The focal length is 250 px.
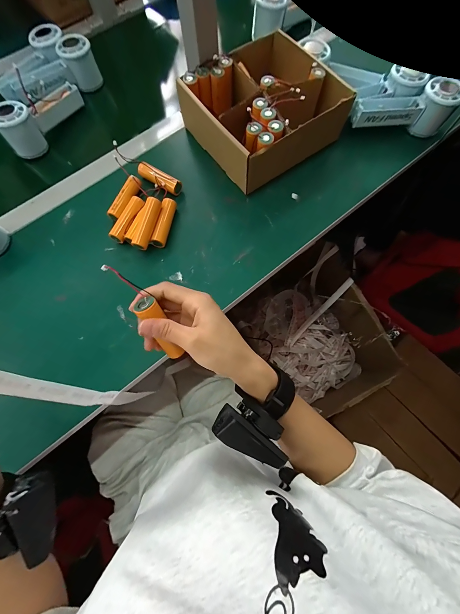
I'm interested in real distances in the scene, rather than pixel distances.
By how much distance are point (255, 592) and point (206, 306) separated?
0.20m

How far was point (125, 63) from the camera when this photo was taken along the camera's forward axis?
61.0 centimetres

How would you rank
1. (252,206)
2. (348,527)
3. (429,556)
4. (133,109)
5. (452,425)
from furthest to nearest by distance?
(452,425)
(133,109)
(252,206)
(348,527)
(429,556)

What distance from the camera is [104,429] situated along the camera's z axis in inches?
17.64

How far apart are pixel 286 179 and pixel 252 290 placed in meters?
0.20

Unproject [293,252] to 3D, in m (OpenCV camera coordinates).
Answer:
(0.093, -0.079, 0.368)

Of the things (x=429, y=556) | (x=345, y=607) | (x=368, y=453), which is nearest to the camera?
(x=345, y=607)

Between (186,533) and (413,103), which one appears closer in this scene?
(186,533)

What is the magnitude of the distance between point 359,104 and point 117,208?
1.331 feet

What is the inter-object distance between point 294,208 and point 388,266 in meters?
0.68

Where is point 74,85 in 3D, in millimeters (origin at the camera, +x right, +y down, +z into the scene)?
(-270, -384, 437)

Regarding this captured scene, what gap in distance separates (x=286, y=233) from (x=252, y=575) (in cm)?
36.1

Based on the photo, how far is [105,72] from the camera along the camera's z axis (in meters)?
0.59

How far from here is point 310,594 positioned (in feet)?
0.46

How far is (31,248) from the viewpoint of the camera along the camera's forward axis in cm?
37.2

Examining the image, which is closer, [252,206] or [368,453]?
[368,453]

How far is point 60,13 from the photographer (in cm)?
49.4

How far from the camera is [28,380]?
22.5 cm

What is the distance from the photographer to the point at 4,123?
0.38m

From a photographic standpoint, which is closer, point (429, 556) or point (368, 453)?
point (429, 556)

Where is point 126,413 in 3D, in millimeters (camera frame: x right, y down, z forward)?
(-191, 196, 464)

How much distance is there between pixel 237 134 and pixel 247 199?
8.6cm

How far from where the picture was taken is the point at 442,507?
222 millimetres
